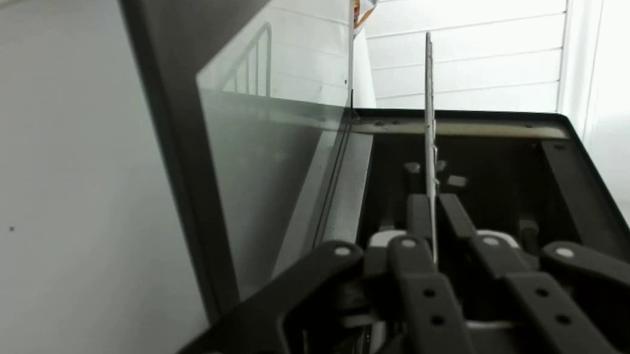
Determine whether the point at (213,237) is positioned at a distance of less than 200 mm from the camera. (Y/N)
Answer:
Y
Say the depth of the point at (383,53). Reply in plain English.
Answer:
That's 1110 mm.
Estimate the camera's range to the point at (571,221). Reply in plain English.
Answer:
The depth is 268 mm.
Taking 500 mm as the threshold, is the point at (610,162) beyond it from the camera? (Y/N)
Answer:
Y
